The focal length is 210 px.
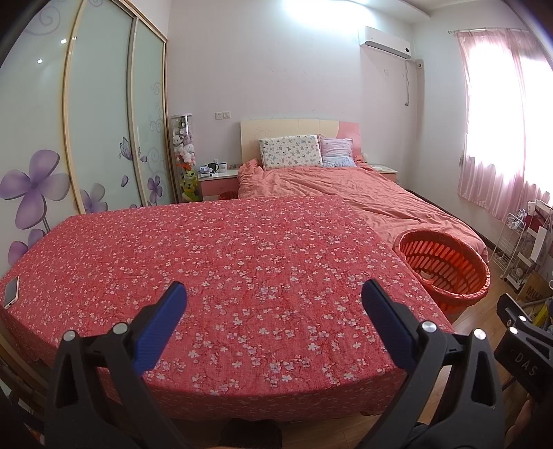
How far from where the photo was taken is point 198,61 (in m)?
1.724

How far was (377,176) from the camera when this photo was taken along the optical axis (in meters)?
1.887

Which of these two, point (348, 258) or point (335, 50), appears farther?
point (335, 50)

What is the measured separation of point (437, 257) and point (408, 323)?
1.838ft

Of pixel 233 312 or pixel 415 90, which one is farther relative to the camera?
pixel 415 90

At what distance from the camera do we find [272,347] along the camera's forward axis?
21.5 centimetres

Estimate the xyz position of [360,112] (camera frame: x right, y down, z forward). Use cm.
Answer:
(107.0, -141.6, 222.5)

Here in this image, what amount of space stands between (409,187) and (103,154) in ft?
11.880

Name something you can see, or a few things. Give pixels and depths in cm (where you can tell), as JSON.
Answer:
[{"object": "table", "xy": [225, 262], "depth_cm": 36.5}, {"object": "phone", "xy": [11, 292]}]

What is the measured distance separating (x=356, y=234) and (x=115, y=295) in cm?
48.7

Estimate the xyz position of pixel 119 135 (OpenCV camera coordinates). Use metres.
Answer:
(-1.125, -0.656, 1.128)

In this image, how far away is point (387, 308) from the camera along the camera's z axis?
79mm

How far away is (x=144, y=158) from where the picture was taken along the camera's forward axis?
1528mm

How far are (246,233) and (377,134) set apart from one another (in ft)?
8.790

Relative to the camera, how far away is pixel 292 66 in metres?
1.900

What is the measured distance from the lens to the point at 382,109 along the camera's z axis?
2.223 metres

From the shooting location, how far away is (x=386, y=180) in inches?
70.13

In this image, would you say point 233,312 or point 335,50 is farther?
point 335,50
